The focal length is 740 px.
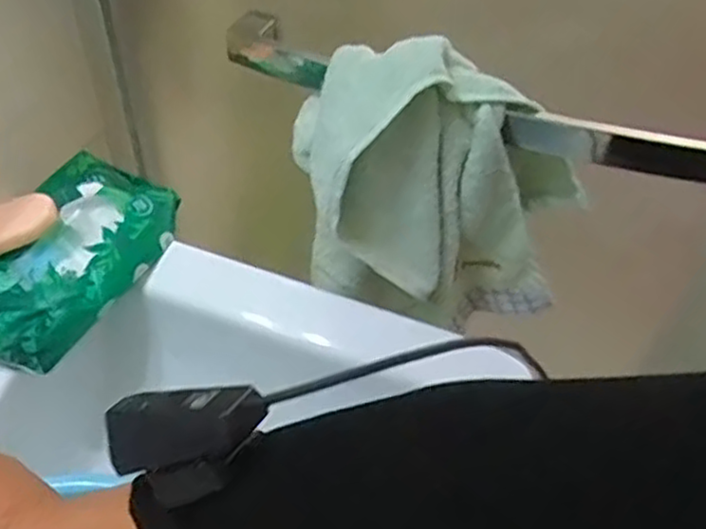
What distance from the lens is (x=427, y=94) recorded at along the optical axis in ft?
1.743

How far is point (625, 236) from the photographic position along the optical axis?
0.679m

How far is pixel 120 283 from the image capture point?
23.73 inches

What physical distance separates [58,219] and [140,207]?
0.069m

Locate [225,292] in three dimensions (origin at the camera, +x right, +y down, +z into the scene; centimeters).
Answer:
(-10.9, 2.4, 63.0)

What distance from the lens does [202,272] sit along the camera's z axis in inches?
25.30

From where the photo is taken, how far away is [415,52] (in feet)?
1.760

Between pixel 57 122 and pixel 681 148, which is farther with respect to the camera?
pixel 57 122

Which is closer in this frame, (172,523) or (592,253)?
(172,523)

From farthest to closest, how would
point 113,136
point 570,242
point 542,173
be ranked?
point 113,136, point 570,242, point 542,173

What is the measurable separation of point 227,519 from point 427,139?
32.5 cm

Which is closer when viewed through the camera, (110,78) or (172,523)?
(172,523)

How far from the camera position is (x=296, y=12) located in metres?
1.011

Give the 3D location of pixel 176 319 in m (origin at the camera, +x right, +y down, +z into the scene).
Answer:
(-0.152, 0.047, 0.641)

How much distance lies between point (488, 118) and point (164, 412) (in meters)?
0.322

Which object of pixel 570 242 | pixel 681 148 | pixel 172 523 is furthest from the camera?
pixel 570 242

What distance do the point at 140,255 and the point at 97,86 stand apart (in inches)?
9.00

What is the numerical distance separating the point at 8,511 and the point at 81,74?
48.3 cm

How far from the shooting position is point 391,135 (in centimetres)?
53.7

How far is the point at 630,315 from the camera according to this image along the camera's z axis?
74.3 cm

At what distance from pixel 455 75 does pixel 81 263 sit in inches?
13.09

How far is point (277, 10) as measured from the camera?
3.363ft

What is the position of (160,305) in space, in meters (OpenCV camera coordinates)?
(-0.166, 0.035, 0.639)
